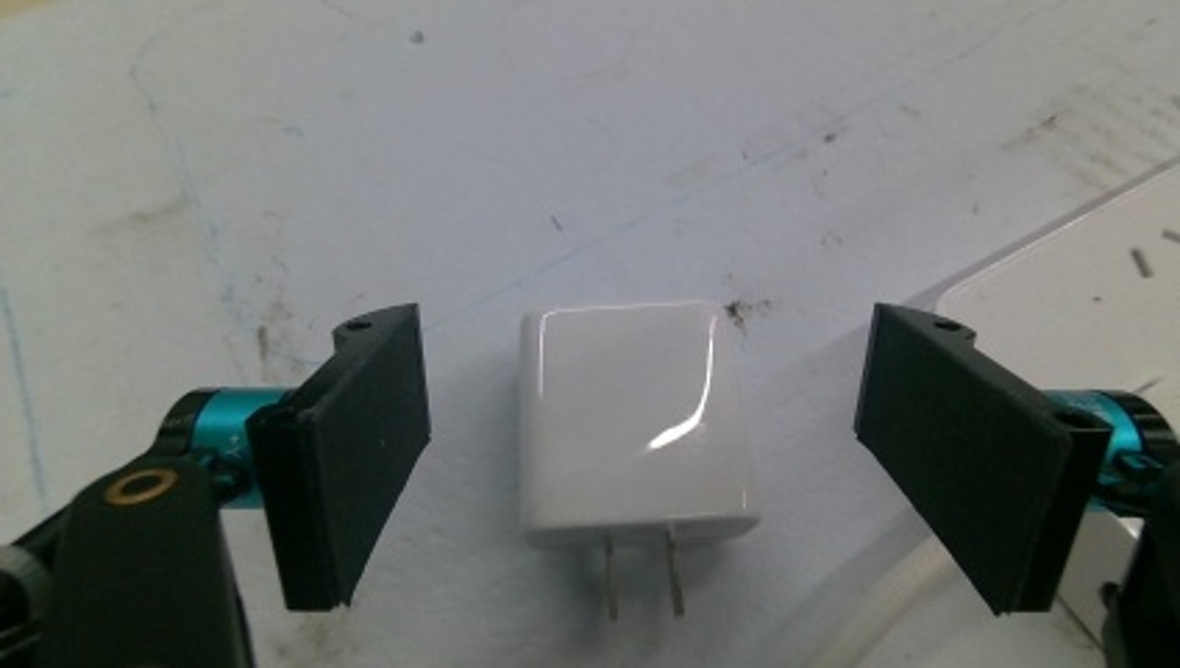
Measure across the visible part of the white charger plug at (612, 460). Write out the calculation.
Actual size: about 4.6 cm
Opposite edges: (519, 465), (749, 454)
Size in the image = sqrt((749 - 519)^2 + (465 - 454)^2) = 230 px
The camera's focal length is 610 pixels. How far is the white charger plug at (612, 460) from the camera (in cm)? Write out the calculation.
Depth = focal length * actual size / size in the image = 610 * 4.6 / 230 = 12.2 cm
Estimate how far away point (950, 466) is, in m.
0.083
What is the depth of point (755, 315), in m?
0.165
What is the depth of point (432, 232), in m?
0.179
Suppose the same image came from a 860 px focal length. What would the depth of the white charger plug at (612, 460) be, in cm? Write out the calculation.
Depth = focal length * actual size / size in the image = 860 * 4.6 / 230 = 17.2 cm
